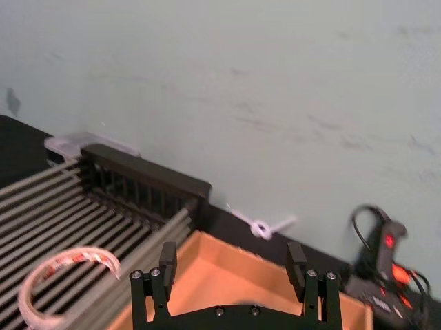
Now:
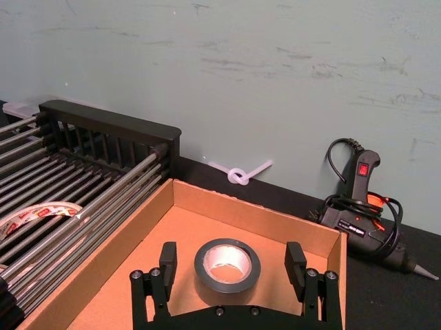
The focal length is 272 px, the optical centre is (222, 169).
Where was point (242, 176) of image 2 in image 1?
[265, 229]
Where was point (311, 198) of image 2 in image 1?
[333, 258]
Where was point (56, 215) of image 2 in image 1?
[88, 261]
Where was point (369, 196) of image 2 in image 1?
[395, 269]
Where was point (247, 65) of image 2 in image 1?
[279, 128]
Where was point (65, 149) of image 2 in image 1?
[98, 188]
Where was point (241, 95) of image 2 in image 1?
[270, 154]
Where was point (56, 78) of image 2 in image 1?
[95, 118]
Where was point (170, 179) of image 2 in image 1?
[197, 232]
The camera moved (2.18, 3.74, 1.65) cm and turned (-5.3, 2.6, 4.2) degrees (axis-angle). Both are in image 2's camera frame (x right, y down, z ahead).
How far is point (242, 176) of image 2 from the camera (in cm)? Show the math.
Match in image 1: (265, 229)
Lens distortion: small
Without the rotation = (265, 229) rotated by (5.3, -2.6, -4.2) degrees = (255, 200)
Shift in y = 200 - 176 = 24 px
Pixels from centre = 200 - 169 = 31 px
Depth = (focal length * move down - pixels from centre * move ahead) / shift = (272 * 3.74 - 31 * 1.65) / 24 = (1017.28 - 51.15) / 24 = 966.13 / 24 = 40.3 cm
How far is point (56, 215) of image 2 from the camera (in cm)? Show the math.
Match in image 1: (88, 261)
Lens distortion: small
Without the rotation = (88, 261) rotated by (5.3, -2.6, -4.2) degrees = (83, 245)
Shift in y = 245 - 215 = 30 px
Pixels from centre = 245 - 169 = 76 px
Depth = (focal length * move down - pixels from centre * move ahead) / shift = (272 * 3.74 - 76 * 1.65) / 30 = (1017.28 - 125.4) / 30 = 891.88 / 30 = 29.7 cm
